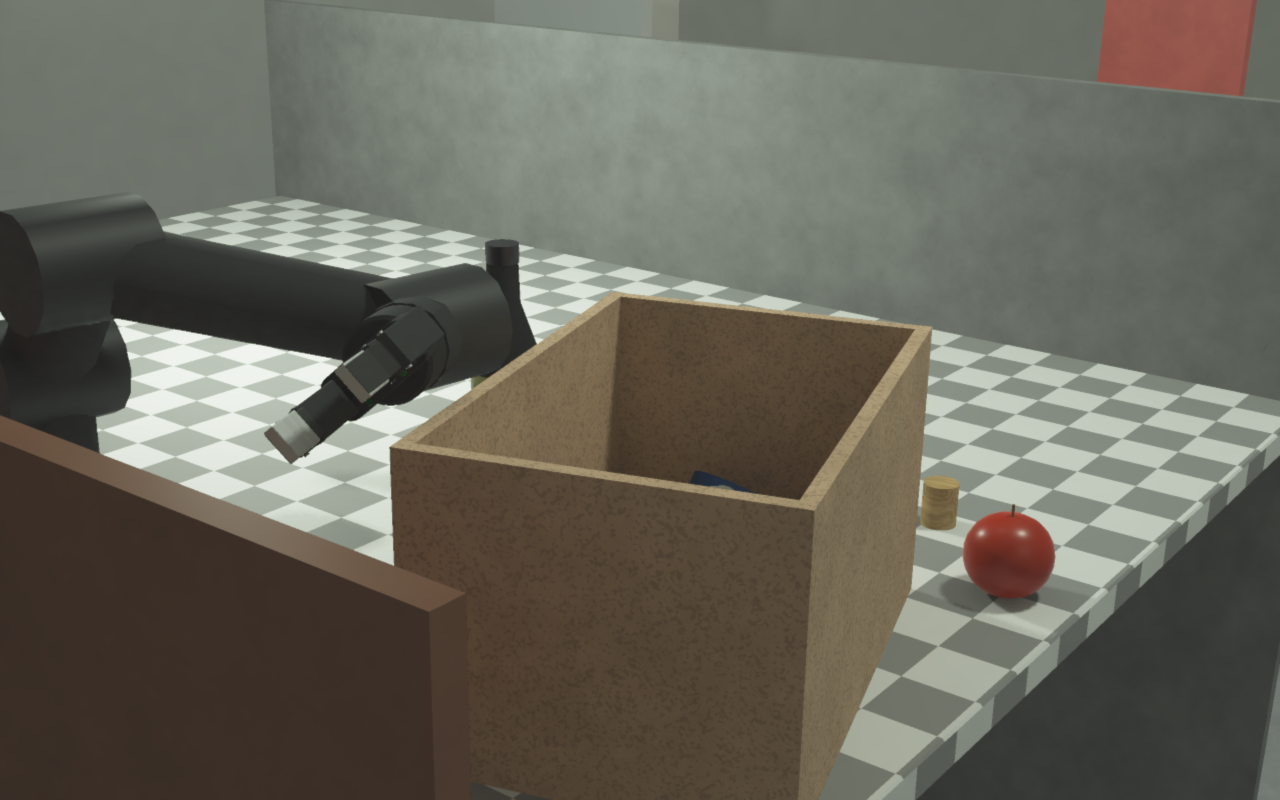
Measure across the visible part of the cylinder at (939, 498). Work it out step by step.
True size ≈ 4.6 cm
Opposite edges: (937, 529), (942, 476)
Size in the image = √((942 - 937)² + (529 - 476)²) = 53 px
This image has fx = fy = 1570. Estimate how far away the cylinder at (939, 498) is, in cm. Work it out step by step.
Depth = focal length × true size / size in the image = 1570 × 4.6 / 53 = 136.3 cm
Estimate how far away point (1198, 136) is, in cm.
170.5
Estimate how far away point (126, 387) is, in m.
1.28
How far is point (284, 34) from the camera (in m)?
2.55
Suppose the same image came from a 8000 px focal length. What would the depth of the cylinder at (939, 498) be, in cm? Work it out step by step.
Depth = focal length × true size / size in the image = 8000 × 4.6 / 53 = 694.3 cm
